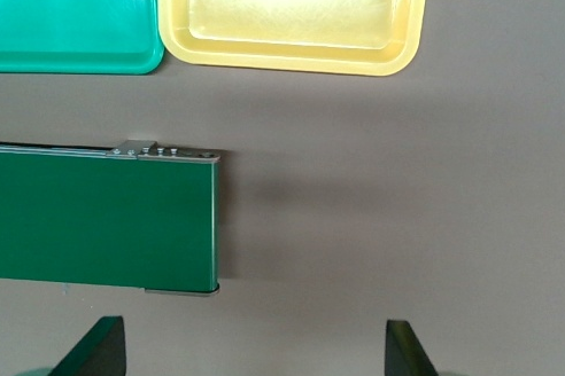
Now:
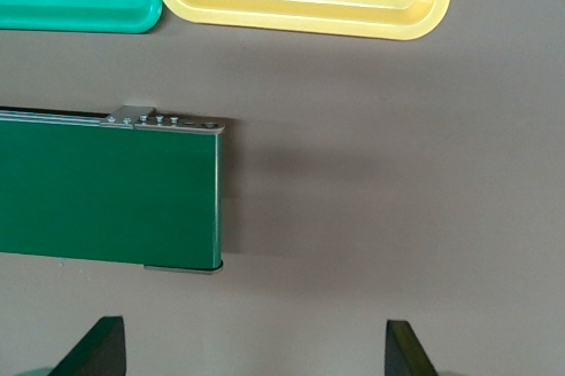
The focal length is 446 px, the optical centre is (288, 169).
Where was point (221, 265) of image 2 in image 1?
[217, 287]
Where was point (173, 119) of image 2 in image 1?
[173, 151]
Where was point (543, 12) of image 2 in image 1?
[505, 48]
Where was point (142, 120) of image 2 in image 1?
[145, 152]
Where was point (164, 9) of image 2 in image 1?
[166, 53]
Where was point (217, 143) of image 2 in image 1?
[213, 171]
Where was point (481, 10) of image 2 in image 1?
[450, 48]
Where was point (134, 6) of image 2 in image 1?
[139, 50]
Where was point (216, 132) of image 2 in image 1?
[212, 161]
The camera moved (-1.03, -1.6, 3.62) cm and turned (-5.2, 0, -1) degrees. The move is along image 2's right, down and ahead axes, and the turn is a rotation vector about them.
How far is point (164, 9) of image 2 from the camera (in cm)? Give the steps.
Match in image 1: (166, 53)
Lens distortion: small
Without the rotation = (166, 53) rotated by (5.2, 0, 1) degrees = (165, 6)
Parallax in y = 6 - 9 = -3 px, too small to triangulate
Depth ≈ 43.6 cm
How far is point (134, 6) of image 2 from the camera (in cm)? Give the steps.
Match in image 1: (139, 50)
Lens distortion: small
Without the rotation = (139, 50) rotated by (5.2, 0, 1) degrees = (137, 3)
Parallax in x = 137 - 134 = 3 px, too small to triangulate
Depth ≈ 43.3 cm
